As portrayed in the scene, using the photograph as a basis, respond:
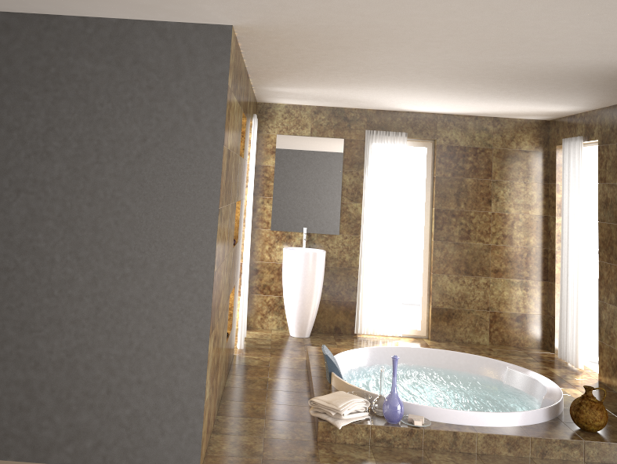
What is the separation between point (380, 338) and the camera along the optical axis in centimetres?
779

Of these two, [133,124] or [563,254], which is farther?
[563,254]

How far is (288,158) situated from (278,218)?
68 centimetres

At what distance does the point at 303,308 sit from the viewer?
24.3 feet

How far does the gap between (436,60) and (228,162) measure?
5.24 ft

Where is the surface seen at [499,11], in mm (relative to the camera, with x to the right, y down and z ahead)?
(948, -1073, 3248)

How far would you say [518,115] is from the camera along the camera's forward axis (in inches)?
293

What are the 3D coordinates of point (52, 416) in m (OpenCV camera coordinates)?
(-1.41, 1.00, 3.95)

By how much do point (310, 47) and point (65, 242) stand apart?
1953 millimetres

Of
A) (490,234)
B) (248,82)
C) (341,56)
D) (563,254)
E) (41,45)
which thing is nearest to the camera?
(41,45)

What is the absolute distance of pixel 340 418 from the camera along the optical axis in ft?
15.2

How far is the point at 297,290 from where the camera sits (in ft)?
24.2

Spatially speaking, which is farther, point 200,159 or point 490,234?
point 490,234

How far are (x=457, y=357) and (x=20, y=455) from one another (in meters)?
3.82

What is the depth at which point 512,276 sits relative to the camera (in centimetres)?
789

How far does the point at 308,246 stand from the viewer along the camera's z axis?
7.78 meters

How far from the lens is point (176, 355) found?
3.95 m

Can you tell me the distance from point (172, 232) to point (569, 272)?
4.76 meters

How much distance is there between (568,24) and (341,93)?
10.6 ft

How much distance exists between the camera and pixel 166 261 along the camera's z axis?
12.8 feet

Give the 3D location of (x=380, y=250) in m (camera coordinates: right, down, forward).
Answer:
(0.80, 0.18, 7.81)

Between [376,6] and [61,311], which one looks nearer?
[376,6]

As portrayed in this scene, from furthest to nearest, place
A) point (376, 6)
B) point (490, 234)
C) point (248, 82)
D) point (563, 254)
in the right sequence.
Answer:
point (490, 234)
point (563, 254)
point (248, 82)
point (376, 6)
